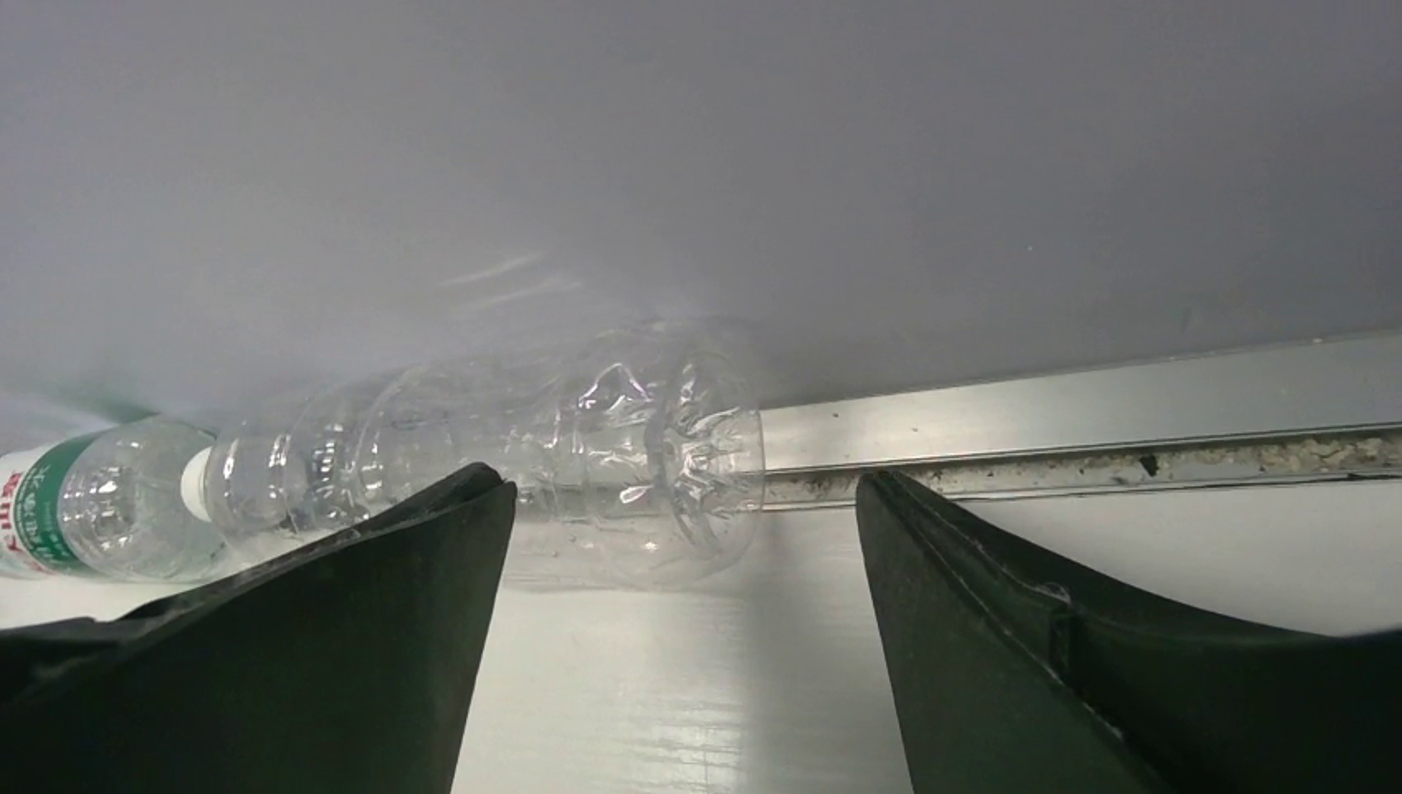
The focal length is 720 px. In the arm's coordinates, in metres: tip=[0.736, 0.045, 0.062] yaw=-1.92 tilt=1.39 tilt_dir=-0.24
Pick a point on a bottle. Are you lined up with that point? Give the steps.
Bottle: at (95, 516)
Spot straight below the gripper: (772, 538)
Gap right in the picture ≈ -0.226 m
Gap up in the picture ≈ 0.021 m
Picture right, in the arm's axes = (cos(yaw), sin(yaw)) = (cos(-1.92), sin(-1.92)) = (-0.342, -0.940)
Picture up, in the arm's axes = (-sin(yaw), cos(yaw)) = (0.940, -0.342)
Move = gap right × picture right + gap up × picture up = -0.226 × (-0.342, -0.940) + 0.021 × (0.940, -0.342) = (0.097, 0.205) m
New position = tip + move = (0.736, 0.045) + (0.097, 0.205) = (0.833, 0.250) m
Distance to move = √(0.097² + 0.205²) = 0.227 m
Lined up (within 0.02 m)? 0.227 ≥ 0.02, so no
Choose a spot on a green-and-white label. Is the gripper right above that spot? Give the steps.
Green-and-white label: at (37, 553)
Spot straight below the gripper: (772, 538)
Gap right in the picture ≈ -0.284 m
Gap up in the picture ≈ 0.018 m, ignoring height (the point only appears below the landing spot because of the viewpoint)
Picture right, in the arm's axes = (cos(yaw), sin(yaw)) = (cos(-1.92), sin(-1.92)) = (-0.342, -0.940)
Picture up, in the arm's axes = (-sin(yaw), cos(yaw)) = (0.940, -0.342)
Move = gap right × picture right + gap up × picture up = -0.284 × (-0.342, -0.940) + 0.018 × (0.940, -0.342) = (0.114, 0.261) m
New position = tip + move = (0.736, 0.045) + (0.114, 0.261) = (0.850, 0.306) m
Distance to move = √(0.114² + 0.261²) = 0.285 m
Lined up (within 0.02 m)? 0.285 ≥ 0.02, so no
